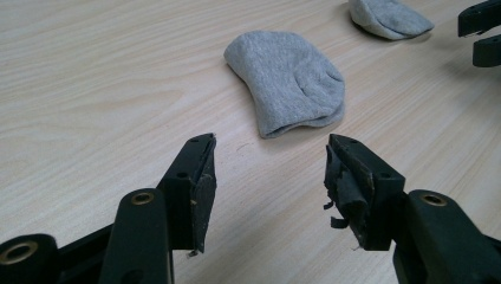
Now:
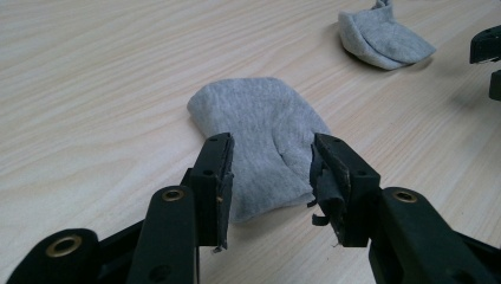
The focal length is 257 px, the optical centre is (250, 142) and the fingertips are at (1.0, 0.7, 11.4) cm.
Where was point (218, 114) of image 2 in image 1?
[252, 54]
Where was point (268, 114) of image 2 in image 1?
[291, 59]
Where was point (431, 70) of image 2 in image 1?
[430, 43]
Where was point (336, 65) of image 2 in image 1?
[346, 35]
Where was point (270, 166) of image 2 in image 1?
[294, 94]
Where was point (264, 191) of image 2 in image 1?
[289, 108]
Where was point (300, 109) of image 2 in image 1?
[317, 58]
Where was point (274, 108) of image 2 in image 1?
[296, 55]
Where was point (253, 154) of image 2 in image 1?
[280, 85]
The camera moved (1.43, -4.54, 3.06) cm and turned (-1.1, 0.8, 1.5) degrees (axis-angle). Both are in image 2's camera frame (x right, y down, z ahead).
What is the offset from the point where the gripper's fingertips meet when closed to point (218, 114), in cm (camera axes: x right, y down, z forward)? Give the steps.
Match in image 1: (252, 54)
Lens distortion: small
Corrected for the turn = (252, 54) rotated by (1.1, -0.8, -1.5) degrees = (246, 48)
Parallax in y = 48 - 114 = -66 px
Pixels from centre = 48 - 142 = -94 px
Depth = (focal length * move down - pixels from centre * move ahead) / parallax = (257 * (-4.54) - (-94) * 3.06) / (-66) = (-1166.78 - (-287.64)) / (-66) = -879.14 / (-66) = 13.3 cm
Right of the camera = (x - centre x) * depth / focal length = (218 - 250) * 13.3 / 257 = -1.7 cm
Down from the camera = (y - centre y) * depth / focal length = (114 - 142) * 13.3 / 257 = -1.4 cm
From the fingertips = (right, down, depth) - fingertips = (-1.7, -1.4, 13.3) - (1.0, 0.7, 11.4) = (-2.7, -2.1, 1.9) cm
Between the fingers? no
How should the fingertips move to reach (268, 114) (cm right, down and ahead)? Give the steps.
Match in image 1: (291, 59)
Lens distortion: small
Corrected for the turn = (291, 59) rotated by (1.1, -0.8, -1.5) degrees = (285, 53)
Parallax in y = 53 - 114 = -61 px
Pixels from centre = 53 - 142 = -89 px
Depth = (focal length * move down - pixels from centre * move ahead) / parallax = (257 * (-4.54) - (-89) * 3.06) / (-61) = (-1166.78 - (-272.34)) / (-61) = -894.44 / (-61) = 14.7 cm
Right of the camera = (x - centre x) * depth / focal length = (268 - 250) * 14.7 / 257 = 1.0 cm
Down from the camera = (y - centre y) * depth / focal length = (114 - 142) * 14.7 / 257 = -1.6 cm
From the fingertips = (right, down, depth) - fingertips = (1.0, -1.6, 14.7) - (1.0, 0.7, 11.4) = (0.0, -2.3, 3.3) cm
Between the fingers? no
